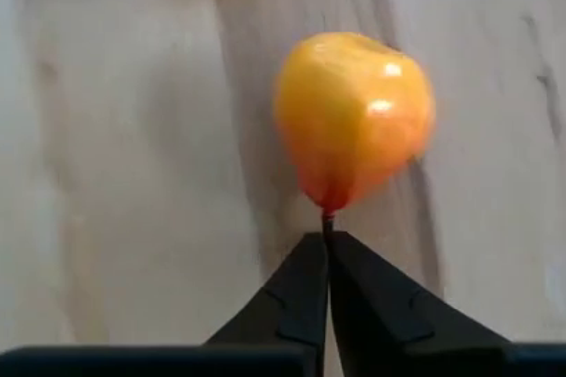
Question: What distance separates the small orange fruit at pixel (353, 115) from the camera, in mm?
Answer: about 88 mm

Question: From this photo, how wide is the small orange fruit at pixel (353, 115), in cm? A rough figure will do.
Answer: about 3 cm

